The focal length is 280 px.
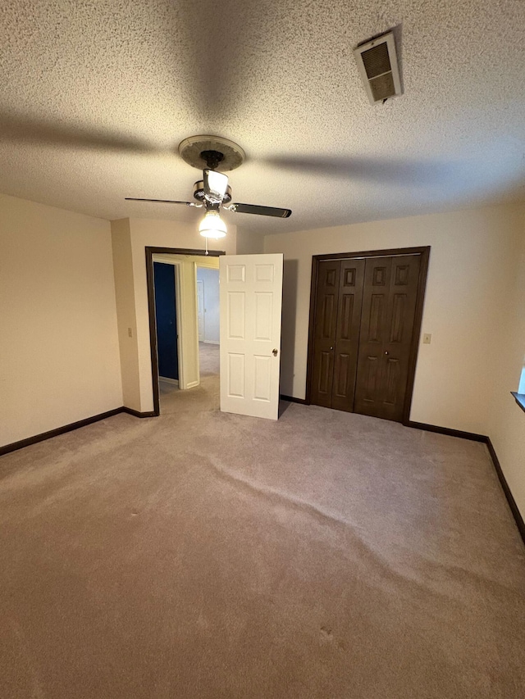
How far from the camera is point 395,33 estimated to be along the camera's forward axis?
0.96m

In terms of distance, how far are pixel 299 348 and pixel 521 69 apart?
10.2 ft

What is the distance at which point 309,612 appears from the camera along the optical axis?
1.34 metres

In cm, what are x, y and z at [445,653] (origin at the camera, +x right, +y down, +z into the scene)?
(78, 130, 119)

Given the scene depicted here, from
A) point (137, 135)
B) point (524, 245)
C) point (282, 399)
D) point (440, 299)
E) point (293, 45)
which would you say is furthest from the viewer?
point (282, 399)

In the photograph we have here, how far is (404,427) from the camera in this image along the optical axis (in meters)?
3.28

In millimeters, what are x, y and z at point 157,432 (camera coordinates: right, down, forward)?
(-1171, 920, 3105)

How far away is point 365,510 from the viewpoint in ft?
6.57

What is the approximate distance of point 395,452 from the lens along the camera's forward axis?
2.76 m

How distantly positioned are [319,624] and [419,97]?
2435 millimetres

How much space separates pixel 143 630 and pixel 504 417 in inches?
118

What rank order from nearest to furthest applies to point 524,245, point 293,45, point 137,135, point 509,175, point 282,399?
point 293,45, point 137,135, point 509,175, point 524,245, point 282,399

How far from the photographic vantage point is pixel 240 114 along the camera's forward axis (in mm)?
1375

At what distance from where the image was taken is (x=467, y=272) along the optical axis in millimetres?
2816

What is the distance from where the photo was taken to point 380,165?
6.15 feet

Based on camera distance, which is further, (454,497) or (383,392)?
(383,392)

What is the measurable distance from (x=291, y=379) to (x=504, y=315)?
249 cm

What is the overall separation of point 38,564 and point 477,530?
266 centimetres

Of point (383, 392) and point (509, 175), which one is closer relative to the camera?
point (509, 175)

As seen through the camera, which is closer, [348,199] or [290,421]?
[348,199]

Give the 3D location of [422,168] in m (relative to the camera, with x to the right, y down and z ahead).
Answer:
(1.09, -1.23, 1.90)

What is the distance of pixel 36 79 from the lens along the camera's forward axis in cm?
117

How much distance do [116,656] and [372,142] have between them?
9.17 ft
